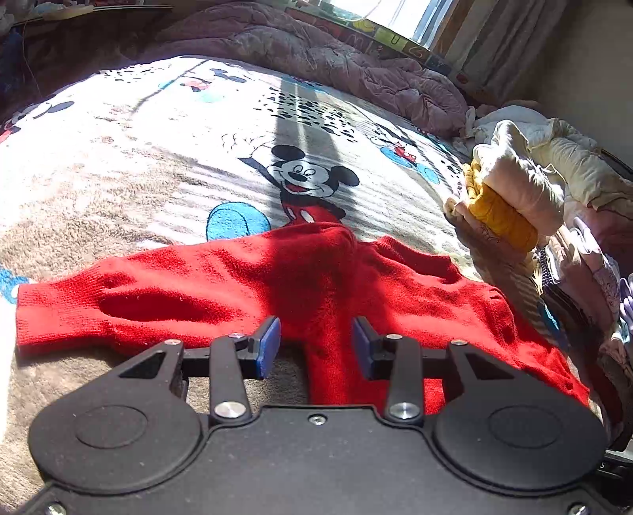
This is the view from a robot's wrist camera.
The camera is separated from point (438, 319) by 0.323 meters.
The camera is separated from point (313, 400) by 0.204 meters.
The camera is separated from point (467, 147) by 1.263 meters.
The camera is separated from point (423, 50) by 1.341 meters.
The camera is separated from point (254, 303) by 0.243 meters.
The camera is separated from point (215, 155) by 0.410 meters.
